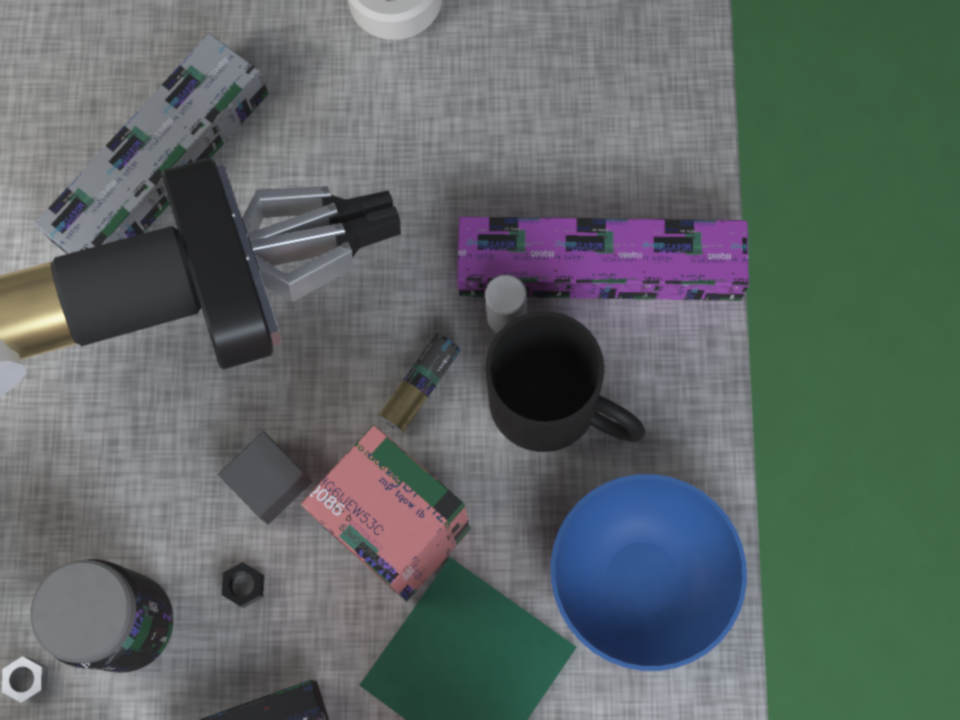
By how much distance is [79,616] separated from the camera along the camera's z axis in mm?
849

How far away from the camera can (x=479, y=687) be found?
931 mm

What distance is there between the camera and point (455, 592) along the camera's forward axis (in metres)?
0.947

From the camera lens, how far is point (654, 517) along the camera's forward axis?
948mm

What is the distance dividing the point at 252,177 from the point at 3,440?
254 mm

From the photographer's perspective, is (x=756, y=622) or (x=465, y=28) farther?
(x=465, y=28)

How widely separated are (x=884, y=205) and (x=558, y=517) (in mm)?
1174

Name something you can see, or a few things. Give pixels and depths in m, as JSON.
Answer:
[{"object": "box", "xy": [389, 512], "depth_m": 0.846}, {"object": "nut", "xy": [12, 676], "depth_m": 0.937}]

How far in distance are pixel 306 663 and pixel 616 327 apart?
311 millimetres

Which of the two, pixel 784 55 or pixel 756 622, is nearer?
pixel 756 622

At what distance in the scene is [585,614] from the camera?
928 millimetres

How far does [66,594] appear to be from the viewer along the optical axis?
85.3 centimetres

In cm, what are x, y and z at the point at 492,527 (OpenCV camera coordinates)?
(0.8, 11.3, 96.0)

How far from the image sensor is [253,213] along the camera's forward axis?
0.893 m

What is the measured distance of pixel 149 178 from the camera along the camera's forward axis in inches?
38.88

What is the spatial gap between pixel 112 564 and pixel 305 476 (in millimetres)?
139

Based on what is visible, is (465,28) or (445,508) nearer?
(445,508)

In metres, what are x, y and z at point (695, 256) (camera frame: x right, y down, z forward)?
(0.146, -0.070, 0.964)
